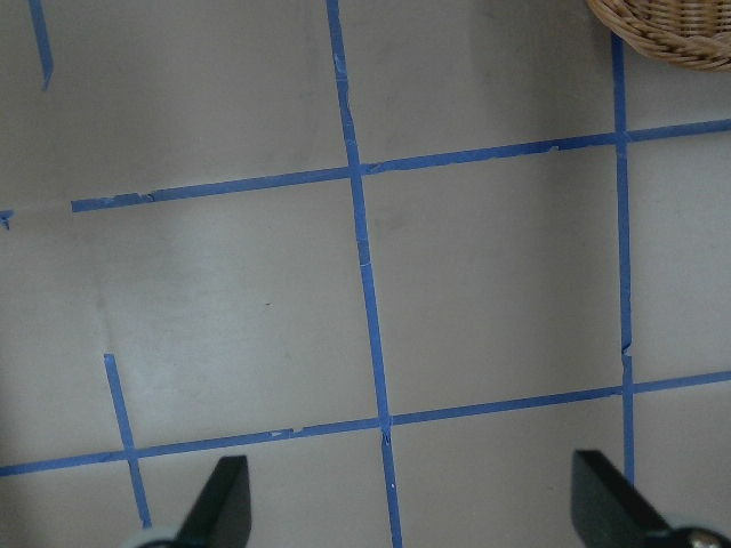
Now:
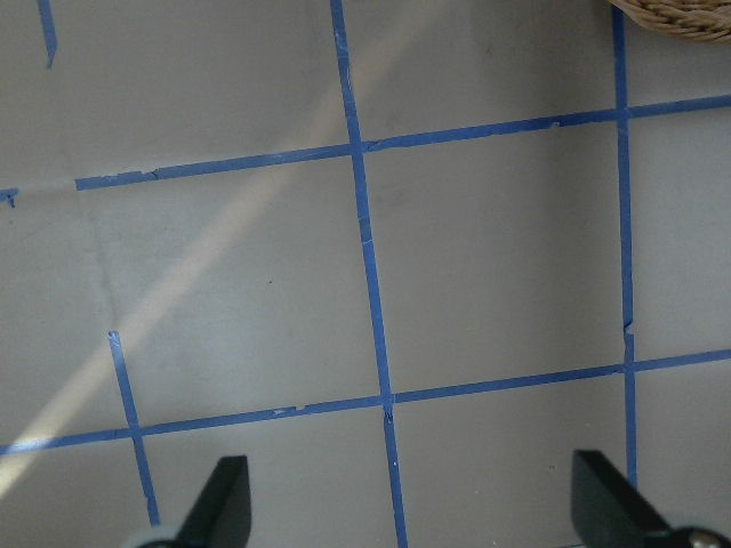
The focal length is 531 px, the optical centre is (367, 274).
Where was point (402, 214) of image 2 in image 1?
[401, 236]
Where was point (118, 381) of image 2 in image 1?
[113, 403]
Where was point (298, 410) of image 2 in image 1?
[296, 432]
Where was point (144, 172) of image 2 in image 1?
[141, 195]
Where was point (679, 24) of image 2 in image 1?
[678, 53]
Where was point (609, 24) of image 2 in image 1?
[608, 51]
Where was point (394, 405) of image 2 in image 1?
[392, 427]
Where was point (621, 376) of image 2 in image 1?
[620, 398]
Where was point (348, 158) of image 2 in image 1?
[347, 180]
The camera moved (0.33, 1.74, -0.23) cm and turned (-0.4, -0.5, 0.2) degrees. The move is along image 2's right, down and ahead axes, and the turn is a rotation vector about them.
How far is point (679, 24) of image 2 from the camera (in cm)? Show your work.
Same point in image 1: (678, 53)
Lens distortion: small
Without the rotation = (678, 53) rotated by (0.4, 0.5, -0.2) degrees = (684, 46)
Shift in y = 46 - 24 = 22 px
Pixels from centre = 46 - 274 = -228 px
Depth = (focal length · move down - pixels from centre · move ahead) / shift = (531 · 1.74 - (-228) · (-0.23)) / 22 = (923.94 - 52.44) / 22 = 871.5 / 22 = 39.6 cm
